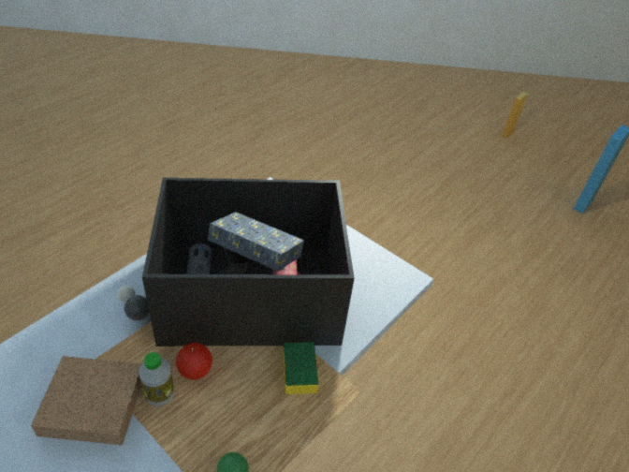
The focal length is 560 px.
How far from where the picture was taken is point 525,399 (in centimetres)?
210.9

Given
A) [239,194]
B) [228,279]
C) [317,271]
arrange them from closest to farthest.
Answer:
1. [228,279]
2. [239,194]
3. [317,271]

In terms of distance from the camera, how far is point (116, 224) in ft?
8.56

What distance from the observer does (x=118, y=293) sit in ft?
4.09

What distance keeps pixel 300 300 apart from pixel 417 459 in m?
1.08

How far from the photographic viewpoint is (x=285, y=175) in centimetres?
296.9

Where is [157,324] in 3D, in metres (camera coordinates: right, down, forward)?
(-0.320, 0.181, 1.140)

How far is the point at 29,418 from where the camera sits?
1.06m

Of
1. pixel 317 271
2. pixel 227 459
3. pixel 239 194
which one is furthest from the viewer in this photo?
pixel 317 271

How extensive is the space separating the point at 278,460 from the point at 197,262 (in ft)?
1.59

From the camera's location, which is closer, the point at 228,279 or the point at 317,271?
the point at 228,279

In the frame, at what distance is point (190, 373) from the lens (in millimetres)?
1102

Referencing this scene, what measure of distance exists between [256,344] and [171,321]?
0.19 metres

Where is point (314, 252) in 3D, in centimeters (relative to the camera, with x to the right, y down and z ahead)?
(-0.2, 4.2, 142.6)

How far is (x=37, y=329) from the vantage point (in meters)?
1.20

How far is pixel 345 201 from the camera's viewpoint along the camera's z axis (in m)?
2.85

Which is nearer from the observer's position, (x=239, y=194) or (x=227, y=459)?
(x=227, y=459)

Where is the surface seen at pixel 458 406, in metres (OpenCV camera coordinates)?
(0.522, 0.622, 2.064)

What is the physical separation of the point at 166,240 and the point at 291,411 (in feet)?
1.53

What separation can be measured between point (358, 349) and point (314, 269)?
0.25 m

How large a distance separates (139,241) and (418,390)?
137.7 centimetres

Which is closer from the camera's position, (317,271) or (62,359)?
(62,359)

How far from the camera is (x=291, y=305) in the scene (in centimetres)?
112.5
